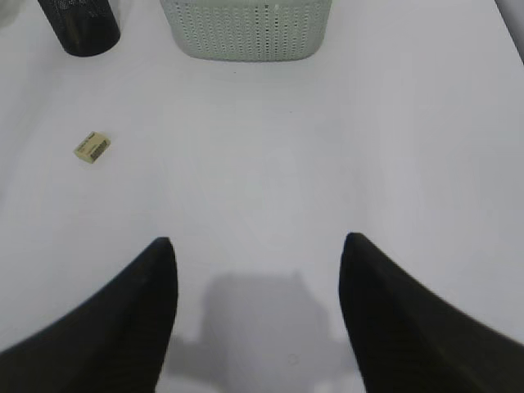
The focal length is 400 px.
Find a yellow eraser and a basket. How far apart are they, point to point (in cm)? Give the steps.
Yellow eraser: at (97, 142), depth: about 43.2 cm
Basket: at (237, 30), depth: about 47.8 cm
Difference in the image plane: about 20.2 cm
Depth difference = 47.8 - 43.2 = 4.6 cm
Straight-line distance = sqrt(difference in the image plane^2 + depth difference^2) = sqrt(20.2^2 + 4.6^2) = 20.7 cm
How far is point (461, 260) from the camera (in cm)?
34.6
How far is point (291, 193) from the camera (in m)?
0.39
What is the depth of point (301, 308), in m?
0.33
